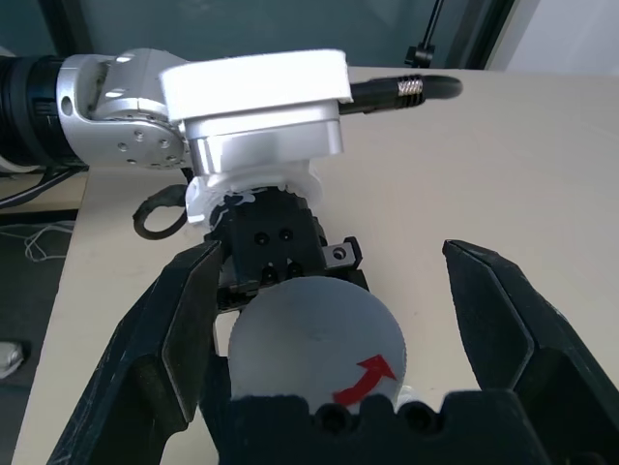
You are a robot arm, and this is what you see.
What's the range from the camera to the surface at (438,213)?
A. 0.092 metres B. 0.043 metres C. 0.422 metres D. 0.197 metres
C
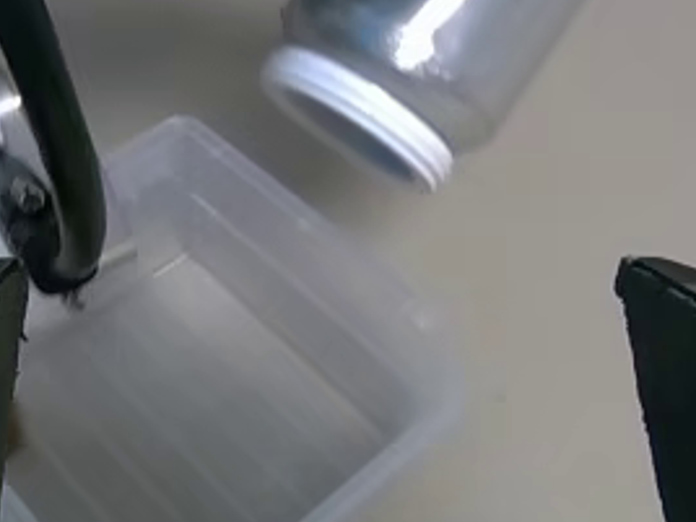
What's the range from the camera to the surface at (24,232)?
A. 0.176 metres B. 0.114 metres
A
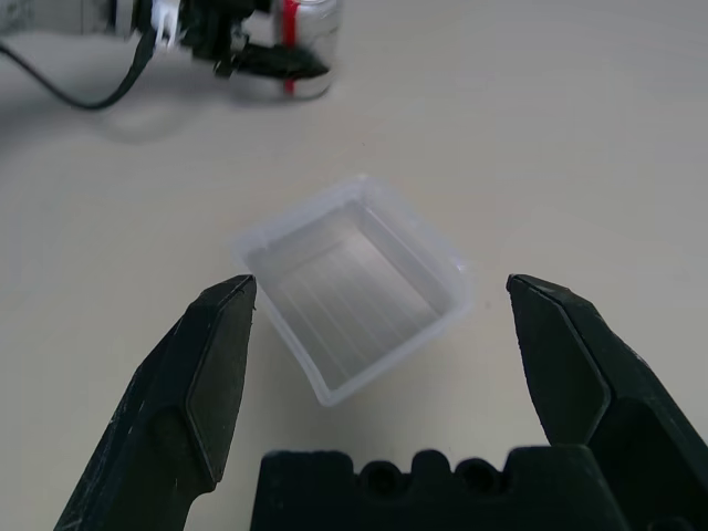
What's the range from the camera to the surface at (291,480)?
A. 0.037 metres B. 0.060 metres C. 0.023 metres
B
